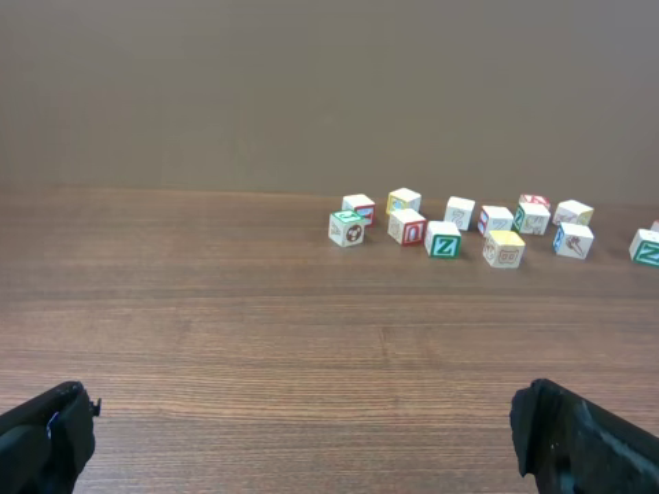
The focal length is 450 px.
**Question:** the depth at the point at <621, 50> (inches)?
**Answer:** About 22.1 inches

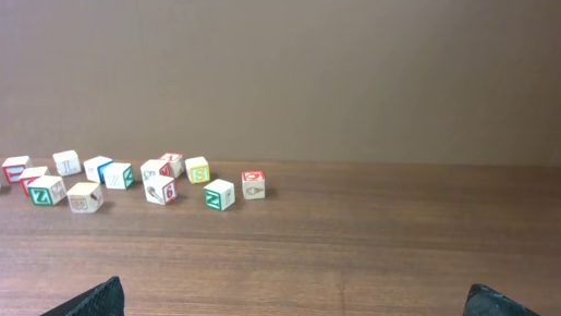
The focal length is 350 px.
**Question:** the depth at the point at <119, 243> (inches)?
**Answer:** About 16.3 inches

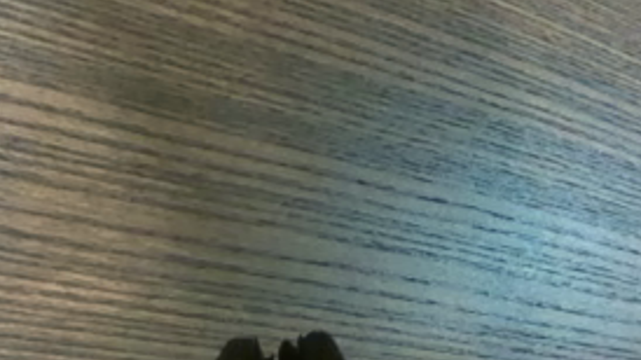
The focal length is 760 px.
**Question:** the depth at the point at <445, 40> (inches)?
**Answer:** About 5.1 inches

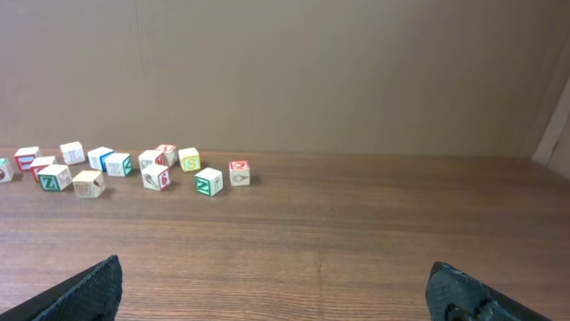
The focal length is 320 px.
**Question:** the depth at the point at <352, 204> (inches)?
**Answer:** About 18.5 inches

